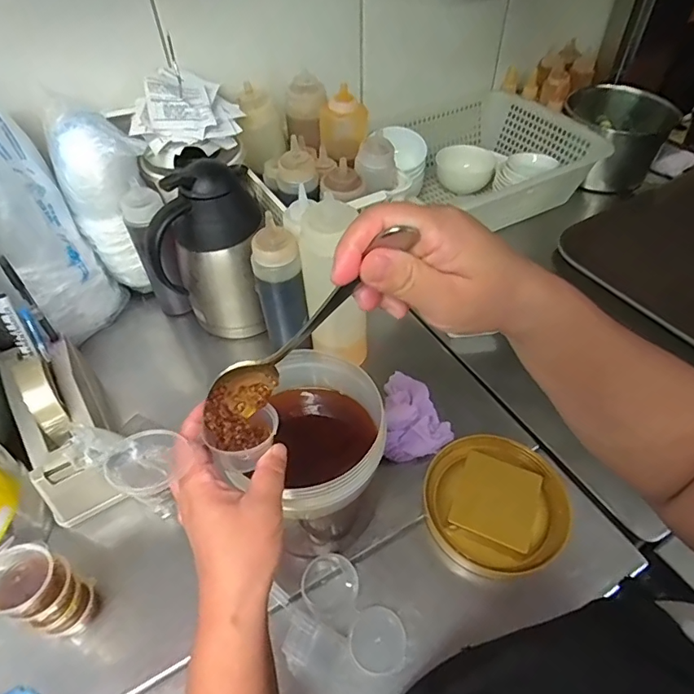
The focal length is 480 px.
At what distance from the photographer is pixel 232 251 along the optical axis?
1.951 ft

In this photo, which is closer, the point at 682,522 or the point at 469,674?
the point at 469,674

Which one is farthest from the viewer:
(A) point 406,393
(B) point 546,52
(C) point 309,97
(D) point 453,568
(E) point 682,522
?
(B) point 546,52

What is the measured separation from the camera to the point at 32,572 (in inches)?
15.08

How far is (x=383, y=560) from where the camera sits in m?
0.46

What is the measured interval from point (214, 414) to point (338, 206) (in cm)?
25.8

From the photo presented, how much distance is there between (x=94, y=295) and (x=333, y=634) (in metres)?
0.53

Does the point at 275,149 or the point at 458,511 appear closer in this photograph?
the point at 458,511

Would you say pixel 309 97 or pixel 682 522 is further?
pixel 309 97

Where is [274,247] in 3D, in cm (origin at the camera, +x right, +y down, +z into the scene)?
(-7.8, -10.8, 51.6)

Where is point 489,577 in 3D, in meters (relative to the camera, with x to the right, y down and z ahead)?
(0.134, 0.216, 0.446)

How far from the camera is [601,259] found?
95.5 centimetres

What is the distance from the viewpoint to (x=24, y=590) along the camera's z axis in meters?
0.38

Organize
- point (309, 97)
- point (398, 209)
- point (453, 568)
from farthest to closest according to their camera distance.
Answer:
point (309, 97)
point (453, 568)
point (398, 209)

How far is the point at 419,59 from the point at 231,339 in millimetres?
593

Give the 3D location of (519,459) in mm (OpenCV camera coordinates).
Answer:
(189, 123, 523)

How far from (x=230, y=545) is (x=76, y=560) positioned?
34.1 cm

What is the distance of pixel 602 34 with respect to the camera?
949mm

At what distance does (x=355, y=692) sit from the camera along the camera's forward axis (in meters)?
0.40

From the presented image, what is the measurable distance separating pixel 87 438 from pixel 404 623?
0.34m

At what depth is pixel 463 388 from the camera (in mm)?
590

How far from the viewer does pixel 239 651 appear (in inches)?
10.30

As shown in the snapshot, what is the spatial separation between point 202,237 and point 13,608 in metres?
0.40
